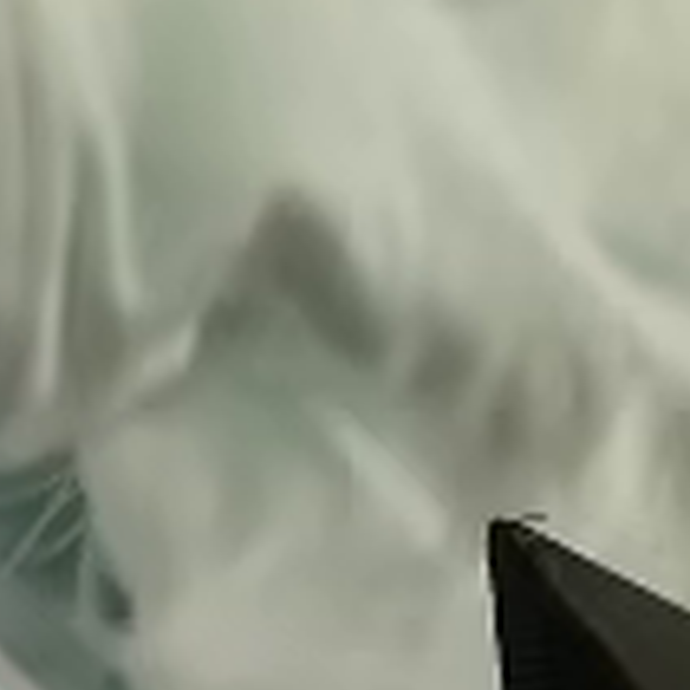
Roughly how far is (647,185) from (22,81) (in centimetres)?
17.4

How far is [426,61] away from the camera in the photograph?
268 millimetres

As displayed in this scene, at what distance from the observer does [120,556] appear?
0.269m

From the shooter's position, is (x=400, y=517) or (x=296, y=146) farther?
(x=400, y=517)

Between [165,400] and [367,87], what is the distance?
2.43 inches

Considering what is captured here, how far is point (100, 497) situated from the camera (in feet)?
0.844

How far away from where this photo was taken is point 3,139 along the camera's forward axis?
20.8 cm

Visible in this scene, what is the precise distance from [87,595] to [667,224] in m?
0.163

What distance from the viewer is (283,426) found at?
0.943 ft

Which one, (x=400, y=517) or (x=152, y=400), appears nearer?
(x=152, y=400)

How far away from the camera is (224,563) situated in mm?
292

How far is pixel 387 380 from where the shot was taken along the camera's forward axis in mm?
304

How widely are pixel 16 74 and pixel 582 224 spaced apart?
0.155 m

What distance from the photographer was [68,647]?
269 millimetres

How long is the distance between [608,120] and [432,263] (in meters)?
0.054

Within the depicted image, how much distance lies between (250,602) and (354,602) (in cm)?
3.5

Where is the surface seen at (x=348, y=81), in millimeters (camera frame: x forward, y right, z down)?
(255, 0, -43)

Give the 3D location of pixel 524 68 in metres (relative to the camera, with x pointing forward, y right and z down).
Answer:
(0.289, 0.032, -0.051)

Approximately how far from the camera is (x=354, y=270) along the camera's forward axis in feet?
0.912

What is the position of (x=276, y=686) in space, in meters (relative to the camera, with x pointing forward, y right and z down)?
(0.327, -0.014, 0.071)
